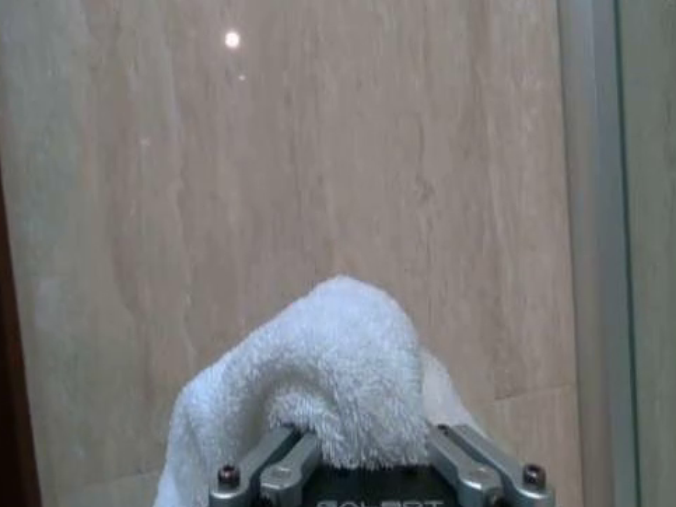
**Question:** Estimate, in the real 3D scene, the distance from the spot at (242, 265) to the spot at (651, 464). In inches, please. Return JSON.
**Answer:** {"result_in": 16.6}

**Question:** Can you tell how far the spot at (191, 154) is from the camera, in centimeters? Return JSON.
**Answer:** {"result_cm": 38.0}

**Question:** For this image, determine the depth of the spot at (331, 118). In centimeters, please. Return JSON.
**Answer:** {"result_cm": 39.3}

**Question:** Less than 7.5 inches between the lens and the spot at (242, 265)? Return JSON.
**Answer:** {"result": false}

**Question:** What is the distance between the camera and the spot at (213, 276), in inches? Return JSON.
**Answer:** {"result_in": 15.2}

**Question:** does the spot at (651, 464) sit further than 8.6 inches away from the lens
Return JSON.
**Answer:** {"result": true}

